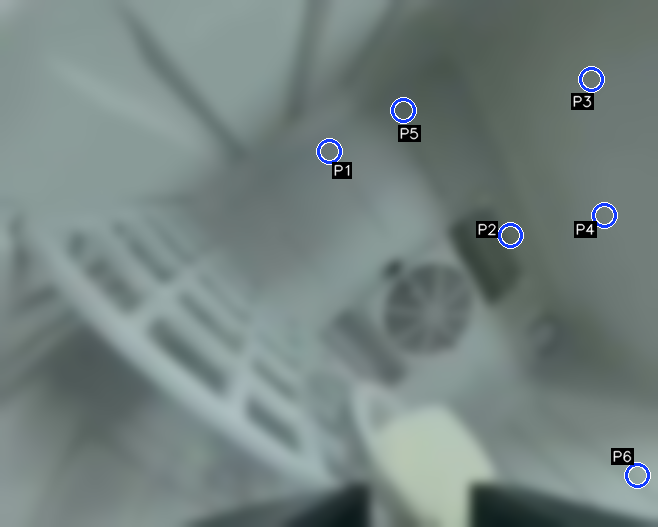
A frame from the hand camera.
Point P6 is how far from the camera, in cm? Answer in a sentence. The picture puts point P6 at a depth of 15.6cm.
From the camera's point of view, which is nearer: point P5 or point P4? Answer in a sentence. Between point P5 and point P4, the lens is nearest to point P4.
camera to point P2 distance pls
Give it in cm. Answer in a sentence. The distance between the lens and point P2 is 26.7cm.
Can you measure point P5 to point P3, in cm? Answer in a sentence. The distance from point P5 to point P3 is 13.0cm.
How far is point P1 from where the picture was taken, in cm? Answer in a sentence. The distance from the camera to point P1 is 23.8cm.
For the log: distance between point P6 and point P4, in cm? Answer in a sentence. In the real scene, point P6 and point P4 are separated by 22.3cm, point to point.
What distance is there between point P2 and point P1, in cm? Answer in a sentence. In the real scene, point P2 and point P1 are separated by 17.0cm, point to point.
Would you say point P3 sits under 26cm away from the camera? Yes.
